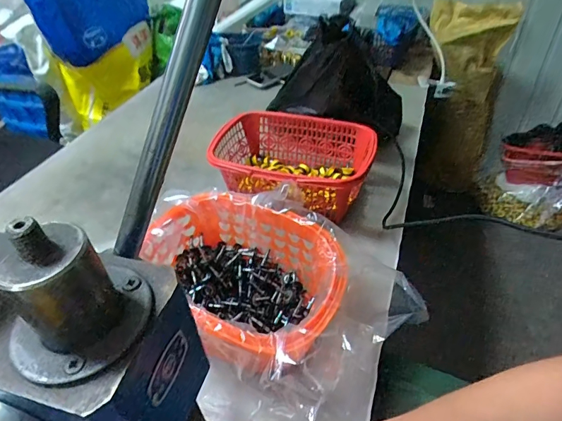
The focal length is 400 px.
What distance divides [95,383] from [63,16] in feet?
4.76

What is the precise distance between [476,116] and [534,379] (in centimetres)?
118.9

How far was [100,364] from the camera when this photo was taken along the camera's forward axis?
0.15 meters

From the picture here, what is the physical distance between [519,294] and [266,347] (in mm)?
1153

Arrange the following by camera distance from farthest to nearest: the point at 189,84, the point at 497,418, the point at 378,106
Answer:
the point at 378,106 → the point at 497,418 → the point at 189,84

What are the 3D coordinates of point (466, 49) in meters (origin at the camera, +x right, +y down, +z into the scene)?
(0.553, -0.479, 1.196)

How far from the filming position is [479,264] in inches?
49.73

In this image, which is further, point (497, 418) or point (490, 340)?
point (490, 340)

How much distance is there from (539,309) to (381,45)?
3.093ft

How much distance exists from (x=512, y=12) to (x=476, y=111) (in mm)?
326

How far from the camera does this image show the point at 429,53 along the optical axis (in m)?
1.16

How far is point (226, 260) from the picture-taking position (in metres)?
0.58

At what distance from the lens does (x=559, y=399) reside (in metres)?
0.31

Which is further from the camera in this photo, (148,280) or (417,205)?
(417,205)

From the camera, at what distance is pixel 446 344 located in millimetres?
1305

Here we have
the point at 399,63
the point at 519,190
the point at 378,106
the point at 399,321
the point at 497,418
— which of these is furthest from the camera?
the point at 519,190

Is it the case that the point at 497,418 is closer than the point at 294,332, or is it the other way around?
the point at 497,418

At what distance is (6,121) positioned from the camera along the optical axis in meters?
1.74

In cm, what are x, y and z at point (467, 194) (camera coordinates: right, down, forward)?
(69.5, -5.9, 149.7)

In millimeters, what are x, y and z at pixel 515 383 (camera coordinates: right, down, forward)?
(192, 142, 328)

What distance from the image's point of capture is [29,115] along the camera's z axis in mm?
1717

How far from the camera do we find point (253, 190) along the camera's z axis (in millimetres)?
694
